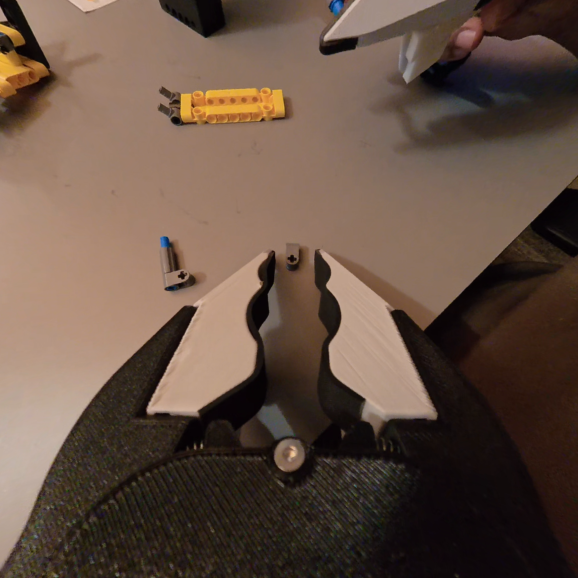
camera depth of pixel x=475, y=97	20.8 centimetres
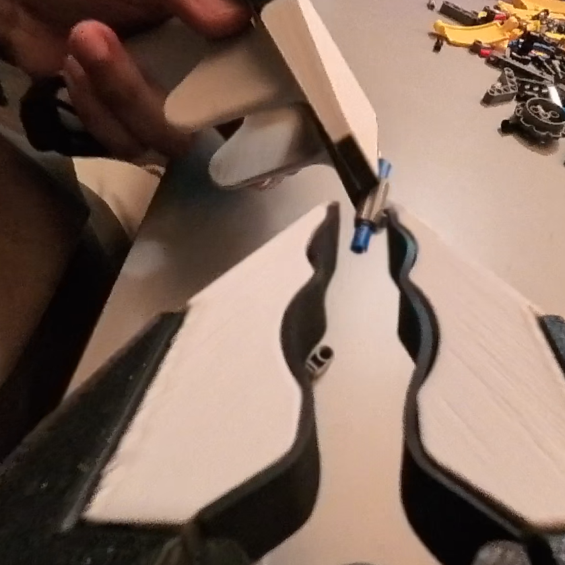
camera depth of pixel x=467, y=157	31.8 centimetres
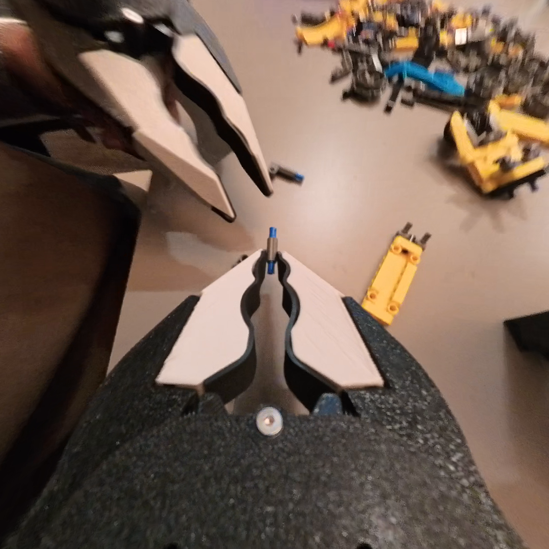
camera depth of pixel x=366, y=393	6.2 centimetres
